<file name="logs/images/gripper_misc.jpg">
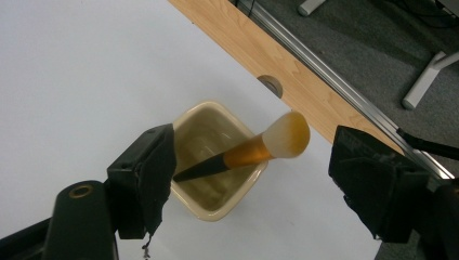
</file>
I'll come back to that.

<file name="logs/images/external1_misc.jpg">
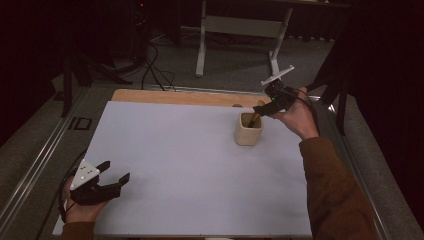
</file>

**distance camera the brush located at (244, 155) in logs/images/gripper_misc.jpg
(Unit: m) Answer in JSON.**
{"result_m": 0.192}

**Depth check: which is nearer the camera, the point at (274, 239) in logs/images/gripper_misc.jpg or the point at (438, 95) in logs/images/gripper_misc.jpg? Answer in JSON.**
{"result": "point at (274, 239) in logs/images/gripper_misc.jpg"}

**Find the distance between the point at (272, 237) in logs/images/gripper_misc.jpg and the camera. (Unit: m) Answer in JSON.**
{"result_m": 0.287}

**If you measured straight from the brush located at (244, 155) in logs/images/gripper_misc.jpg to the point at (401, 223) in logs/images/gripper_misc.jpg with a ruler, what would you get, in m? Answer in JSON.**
{"result_m": 0.130}

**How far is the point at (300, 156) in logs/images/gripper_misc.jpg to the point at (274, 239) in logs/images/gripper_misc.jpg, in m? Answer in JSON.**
{"result_m": 0.115}

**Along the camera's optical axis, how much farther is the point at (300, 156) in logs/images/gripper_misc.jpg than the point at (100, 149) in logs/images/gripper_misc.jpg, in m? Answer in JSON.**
{"result_m": 0.052}

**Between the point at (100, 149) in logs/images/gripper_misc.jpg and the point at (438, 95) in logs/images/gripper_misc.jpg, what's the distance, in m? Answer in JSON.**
{"result_m": 1.729}

